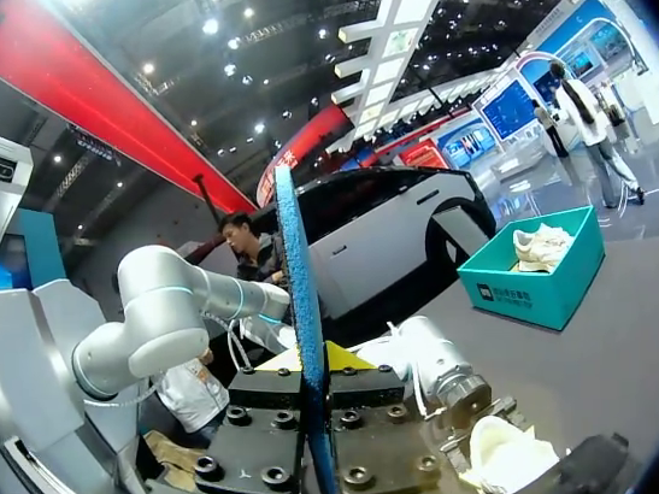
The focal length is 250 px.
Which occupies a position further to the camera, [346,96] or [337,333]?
[346,96]

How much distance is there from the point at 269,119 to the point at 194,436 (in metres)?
6.472

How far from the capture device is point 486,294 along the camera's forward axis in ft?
1.961

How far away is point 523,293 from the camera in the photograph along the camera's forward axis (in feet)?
1.432

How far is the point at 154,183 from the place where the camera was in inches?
208.12

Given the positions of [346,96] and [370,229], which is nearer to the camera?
[370,229]

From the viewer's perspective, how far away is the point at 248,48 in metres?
3.658

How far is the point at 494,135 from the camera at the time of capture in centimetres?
593.5

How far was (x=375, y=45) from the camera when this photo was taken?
15.543 ft

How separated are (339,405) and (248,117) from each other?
6.454 m

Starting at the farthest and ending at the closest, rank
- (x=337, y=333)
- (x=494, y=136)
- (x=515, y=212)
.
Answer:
(x=494, y=136), (x=515, y=212), (x=337, y=333)

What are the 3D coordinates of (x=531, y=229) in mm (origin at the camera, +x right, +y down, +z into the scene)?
(644, -58, 621)

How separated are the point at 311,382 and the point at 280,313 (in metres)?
0.613

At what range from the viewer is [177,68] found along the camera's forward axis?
3.188 meters

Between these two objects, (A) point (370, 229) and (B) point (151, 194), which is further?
(B) point (151, 194)

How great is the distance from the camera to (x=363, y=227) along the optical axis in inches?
105.25

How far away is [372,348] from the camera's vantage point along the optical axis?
0.453 meters

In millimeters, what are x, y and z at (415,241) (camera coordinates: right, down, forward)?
(951, -63, 2731)

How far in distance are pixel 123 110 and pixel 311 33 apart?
402.9cm

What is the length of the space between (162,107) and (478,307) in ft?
18.789

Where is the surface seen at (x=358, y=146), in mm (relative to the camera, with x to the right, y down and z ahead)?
(833, -2834, 6788)

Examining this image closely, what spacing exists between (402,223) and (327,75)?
4871 mm

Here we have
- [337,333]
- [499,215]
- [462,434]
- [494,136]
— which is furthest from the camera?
[494,136]
